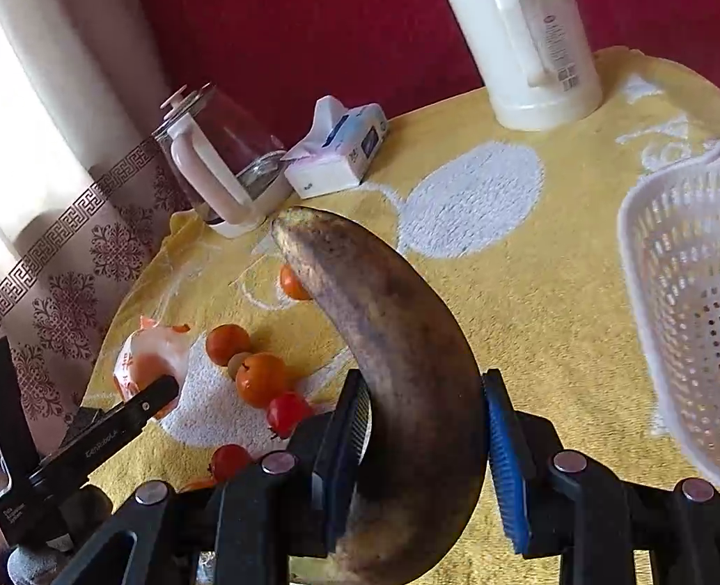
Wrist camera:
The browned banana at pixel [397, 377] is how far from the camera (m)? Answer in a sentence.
The camera sees the browned banana at pixel [397, 377] at a depth of 0.103 m.
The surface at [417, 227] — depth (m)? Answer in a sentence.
The distance from the camera to the surface at [417, 227] is 0.359 m.
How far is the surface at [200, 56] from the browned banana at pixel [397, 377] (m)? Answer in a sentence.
The 3D distance between the surface at [200, 56] and the browned banana at pixel [397, 377] comes to 1.143 m.
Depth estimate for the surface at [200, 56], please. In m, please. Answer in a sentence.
Measured from the camera, the surface at [200, 56] is 0.949 m away.
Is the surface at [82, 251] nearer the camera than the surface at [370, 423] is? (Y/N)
N
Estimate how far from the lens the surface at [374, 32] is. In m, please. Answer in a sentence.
The camera depth at the surface at [374, 32] is 0.768 m.
